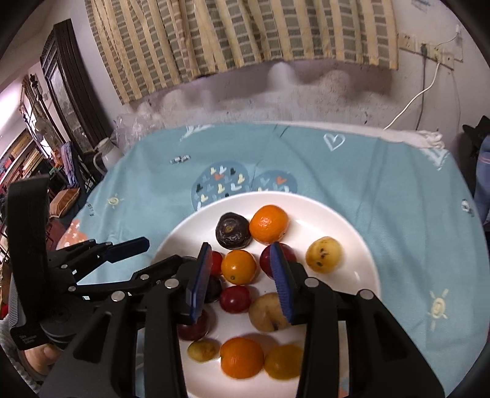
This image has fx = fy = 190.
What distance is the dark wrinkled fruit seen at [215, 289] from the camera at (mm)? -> 179 mm
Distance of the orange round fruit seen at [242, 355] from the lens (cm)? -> 11.3 cm
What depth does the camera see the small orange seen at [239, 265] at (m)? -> 0.177 m
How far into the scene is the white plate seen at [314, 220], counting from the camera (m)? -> 0.205 m
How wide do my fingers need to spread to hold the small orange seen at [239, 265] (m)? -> 0.036 m
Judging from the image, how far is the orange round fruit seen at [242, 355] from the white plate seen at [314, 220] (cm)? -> 16.0 cm
